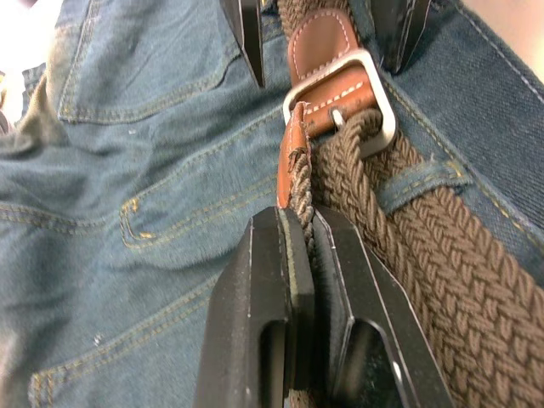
point (498, 155) distance from viewpoint ... 4 inches
closest between point (341, 226) and point (121, 165) ... point (341, 226)
farther one between point (439, 90) and point (191, 104) ... point (191, 104)
depth to point (21, 121) ... 9 inches
point (91, 115) depth (from camera) ... 9 inches
